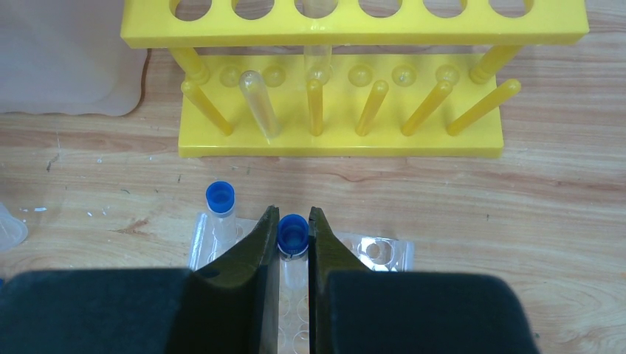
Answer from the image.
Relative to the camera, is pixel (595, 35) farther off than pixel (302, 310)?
yes
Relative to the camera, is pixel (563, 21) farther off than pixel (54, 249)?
no
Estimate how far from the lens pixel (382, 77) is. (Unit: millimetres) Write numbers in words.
two hundred thirty-one millimetres
